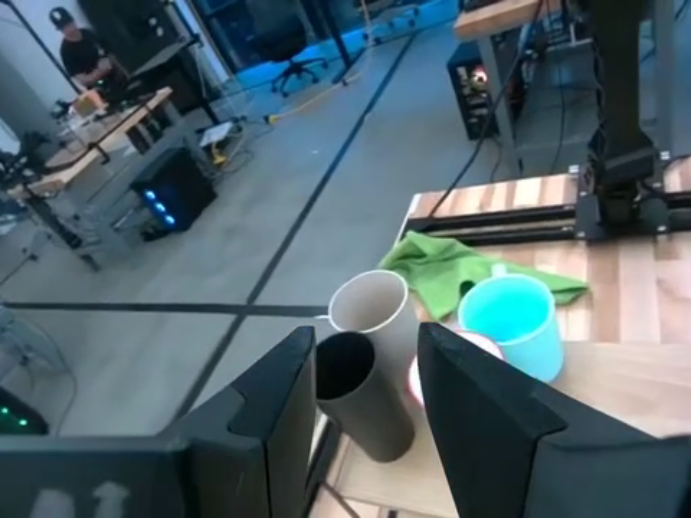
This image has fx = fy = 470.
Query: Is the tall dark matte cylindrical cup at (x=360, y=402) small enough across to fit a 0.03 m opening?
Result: nope
